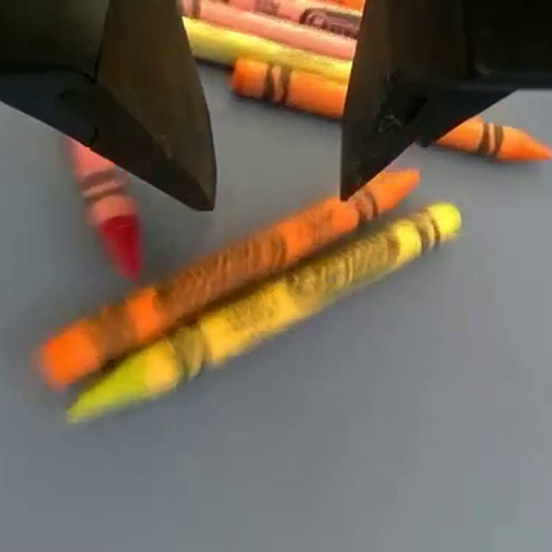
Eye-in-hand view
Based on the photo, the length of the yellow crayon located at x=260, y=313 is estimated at 4 inches.
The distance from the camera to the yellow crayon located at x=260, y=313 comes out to 4 inches.
